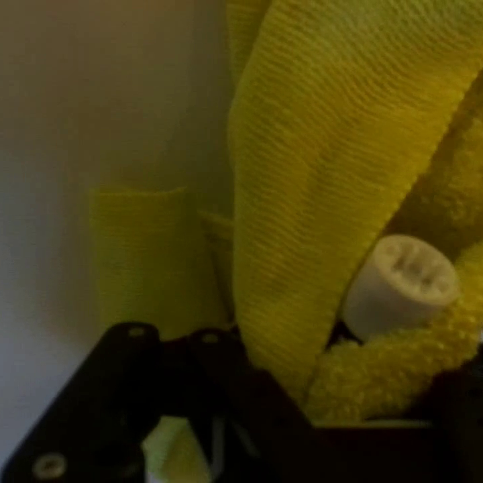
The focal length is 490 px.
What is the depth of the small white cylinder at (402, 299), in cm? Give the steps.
True size: about 2.0 cm
Edge pixels: (366, 257), (423, 323)
Apparent size = sqrt((423 - 366)^2 + (323 - 257)^2) = 87 px
Distance from the camera = focal length * true size / apparent size = 490 * 2.0 / 87 = 11.3 cm
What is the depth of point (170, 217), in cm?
16.5
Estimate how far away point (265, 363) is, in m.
0.127
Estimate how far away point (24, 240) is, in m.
0.185
